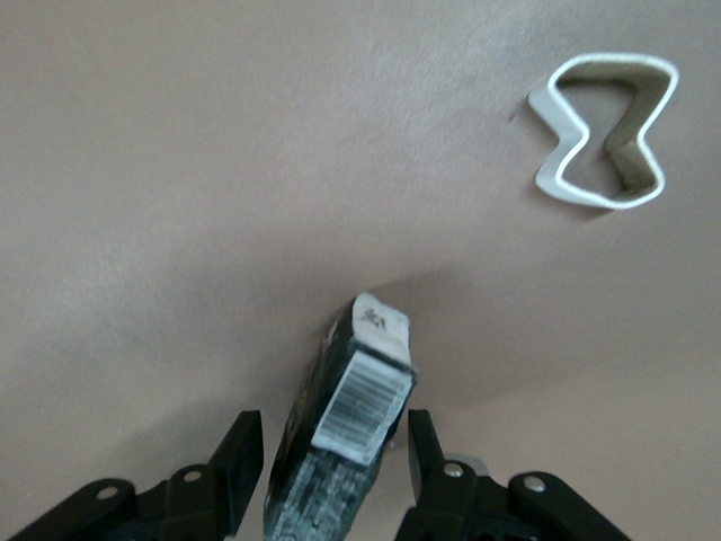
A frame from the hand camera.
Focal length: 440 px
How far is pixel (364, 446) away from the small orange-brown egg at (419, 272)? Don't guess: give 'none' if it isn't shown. none
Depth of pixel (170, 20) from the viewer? 6.0 in
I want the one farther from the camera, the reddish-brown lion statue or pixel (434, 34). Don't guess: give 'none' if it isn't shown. none
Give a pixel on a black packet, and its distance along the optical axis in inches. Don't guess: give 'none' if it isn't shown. (338, 442), 5.1 in
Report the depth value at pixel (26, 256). 6.7 in
